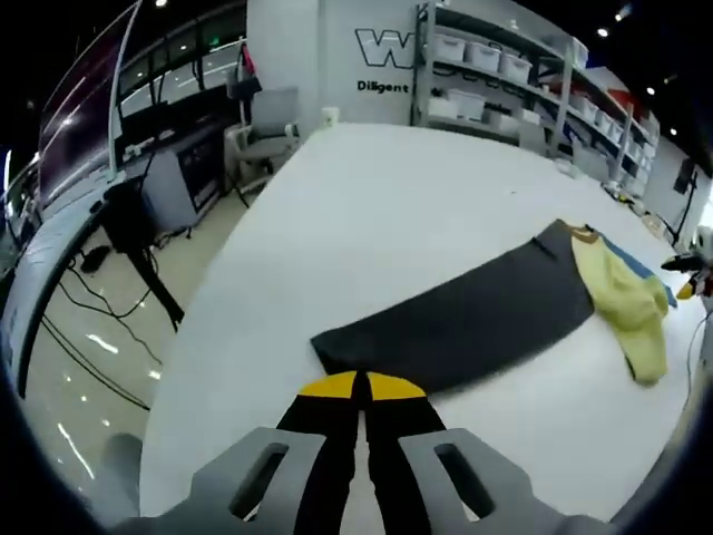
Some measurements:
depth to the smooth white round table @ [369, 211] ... 0.316 meters.
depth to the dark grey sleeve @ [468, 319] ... 0.191 meters.
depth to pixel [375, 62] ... 1.746 meters.
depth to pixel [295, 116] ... 1.711 meters.
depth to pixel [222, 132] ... 1.608 meters.
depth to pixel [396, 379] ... 0.098 meters.
